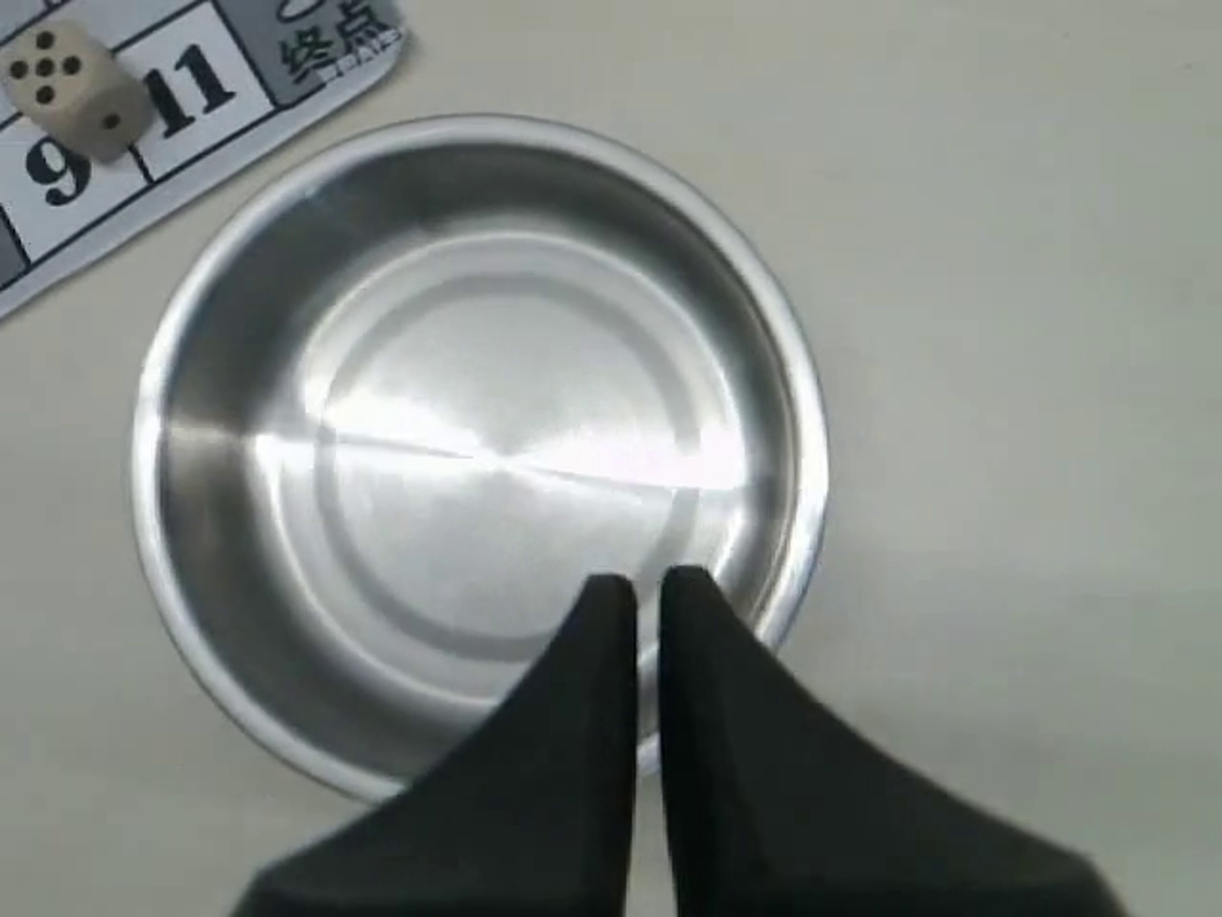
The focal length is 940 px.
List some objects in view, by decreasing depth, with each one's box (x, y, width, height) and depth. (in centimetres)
numbered game board: [0, 0, 407, 317]; 29.8 cm
silver metal bowl: [132, 117, 697, 682]; 28.3 cm
wooden die: [0, 21, 155, 141]; 27.1 cm

